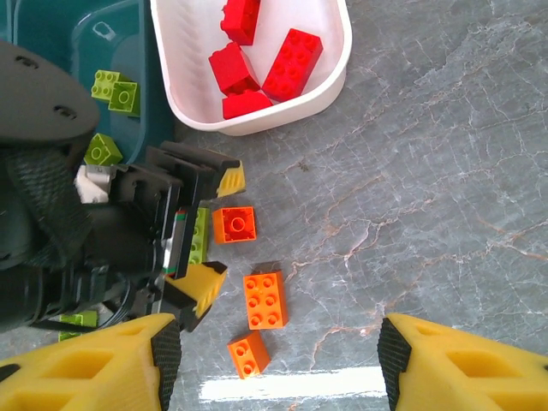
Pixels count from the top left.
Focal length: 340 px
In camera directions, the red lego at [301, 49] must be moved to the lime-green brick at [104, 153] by 209 millimeters left, 87 millimeters down and 55 millimeters forward.
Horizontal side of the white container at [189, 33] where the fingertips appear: right
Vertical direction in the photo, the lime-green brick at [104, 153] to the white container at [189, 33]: up.
